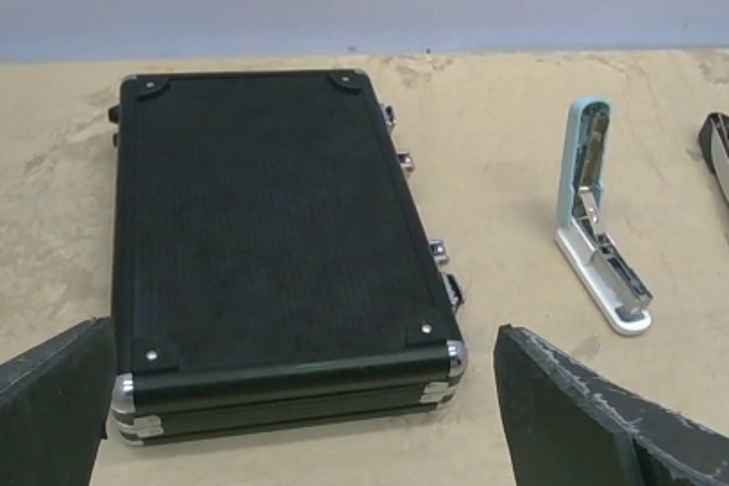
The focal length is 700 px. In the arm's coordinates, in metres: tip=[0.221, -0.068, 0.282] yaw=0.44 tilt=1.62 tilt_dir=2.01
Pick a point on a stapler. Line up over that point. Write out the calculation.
Stapler: pixel (615, 288)
Where the gripper would land: below the picture
Offset right in the picture ~ 0.230 m
Offset up in the picture ~ 0.233 m
Picture right, in the arm's axes = (cos(yaw), sin(yaw)) = (cos(0.44), sin(0.44)) = (0.905, 0.426)
Picture up, in the arm's axes = (-sin(yaw), cos(yaw)) = (-0.426, 0.905)
Move = offset right * picture right + offset up * picture up = 0.230 * (0.905, 0.426) + 0.233 * (-0.426, 0.905) = (0.109, 0.309) m
Target = tip + move = (0.221, -0.068) + (0.109, 0.309) = (0.330, 0.241) m
Distance to move = sqrt(0.109**2 + 0.309**2) = 0.328 m
Lined up before moving (within 0.02 m)? 0.328 >= 0.02, so no
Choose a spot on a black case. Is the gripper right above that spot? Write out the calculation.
Black case: pixel (283, 293)
Where the gripper would land: below the picture
Offset right in the picture ~ -0.010 m
Offset up in the picture ~ 0.179 m
Picture right, in the arm's axes = (cos(yaw), sin(yaw)) = (cos(0.44), sin(0.44)) = (0.905, 0.426)
Picture up, in the arm's axes = (-sin(yaw), cos(yaw)) = (-0.426, 0.905)
Move = offset right * picture right + offset up * picture up = -0.010 * (0.905, 0.426) + 0.179 * (-0.426, 0.905) = (-0.085, 0.158) m
Target = tip + move = (0.221, -0.068) + (-0.085, 0.158) = (0.136, 0.090) m
Distance to move = sqrt((-0.085)**2 + 0.158**2) = 0.179 m
Lined up (within 0.02 m)? 0.179 >= 0.02, so no
